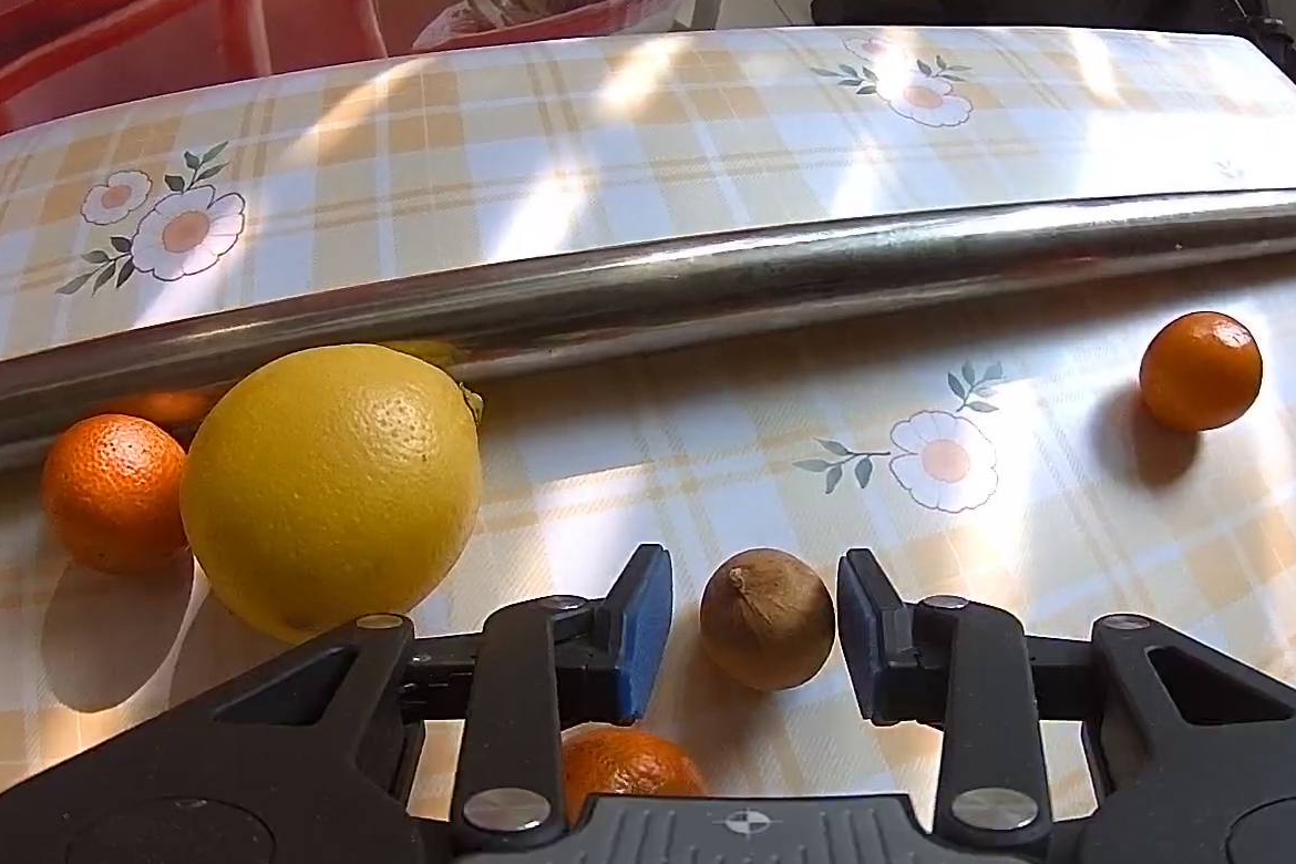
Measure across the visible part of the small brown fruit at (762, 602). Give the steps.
True size ≈ 2.9 cm
Endpoints: (751, 550), (782, 691)
Size in the image = √((782 − 751)² + (691 − 550)²) = 144 px
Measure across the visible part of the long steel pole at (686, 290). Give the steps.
True size ≈ 2.5 cm
Endpoints: (678, 239), (696, 343)
Size in the image = √((696 − 678)² + (343 − 239)²) = 106 px
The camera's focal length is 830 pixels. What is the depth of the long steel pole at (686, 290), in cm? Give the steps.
Distance = focal length × true size ÷ size in the image = 830 × 2.5 ÷ 106 = 19.6 cm
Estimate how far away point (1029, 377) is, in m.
0.232
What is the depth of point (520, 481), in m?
0.183
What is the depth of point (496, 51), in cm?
28.5
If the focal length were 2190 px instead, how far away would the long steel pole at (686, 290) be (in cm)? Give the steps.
Distance = focal length × true size ÷ size in the image = 2190 × 2.5 ÷ 106 = 51.7 cm
